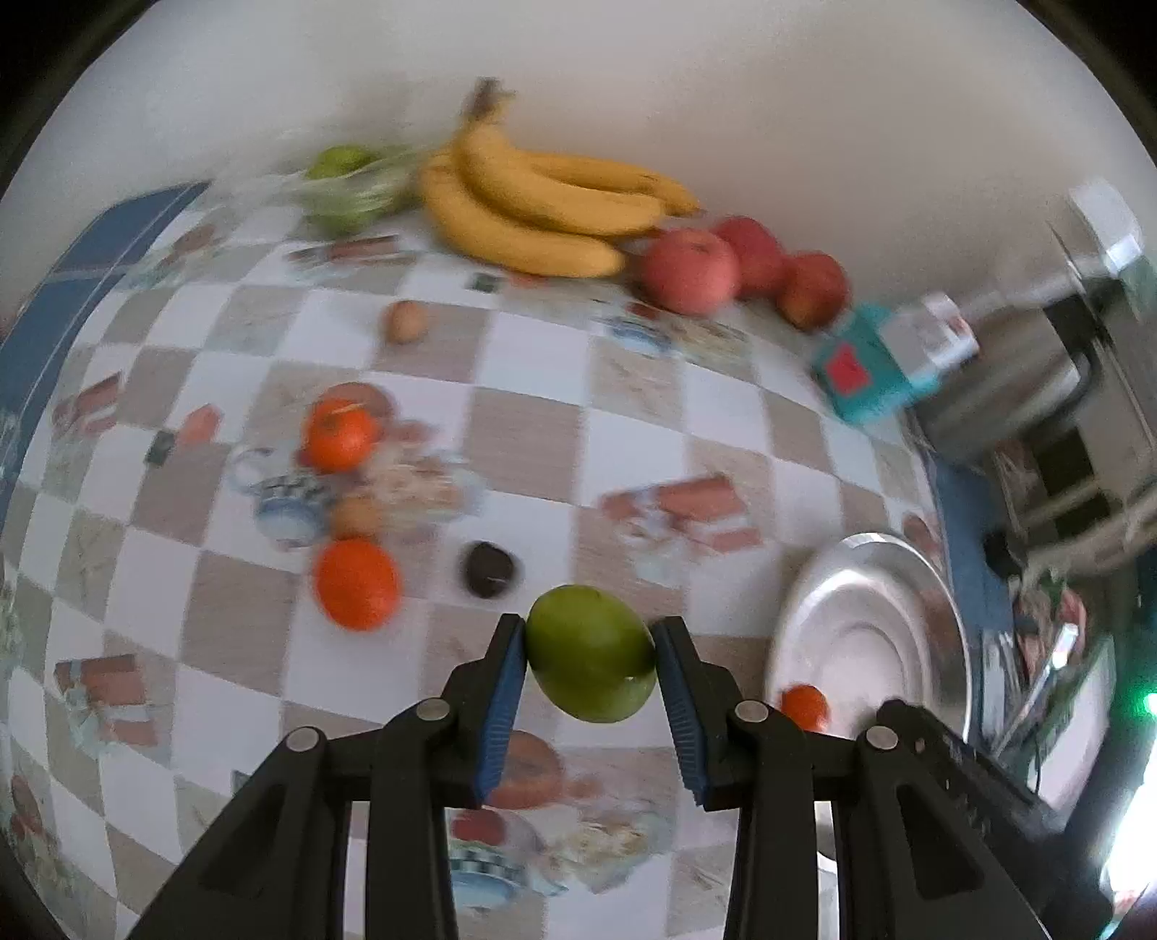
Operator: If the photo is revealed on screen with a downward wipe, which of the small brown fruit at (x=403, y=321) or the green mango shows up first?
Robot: the small brown fruit
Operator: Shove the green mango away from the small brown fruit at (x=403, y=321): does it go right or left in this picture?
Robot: right
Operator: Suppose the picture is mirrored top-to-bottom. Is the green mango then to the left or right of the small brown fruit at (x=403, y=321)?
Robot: right
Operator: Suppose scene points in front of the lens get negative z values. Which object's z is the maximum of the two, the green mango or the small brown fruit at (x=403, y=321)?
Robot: the green mango
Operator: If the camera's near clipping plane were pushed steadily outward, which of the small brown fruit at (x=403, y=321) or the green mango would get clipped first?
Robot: the green mango
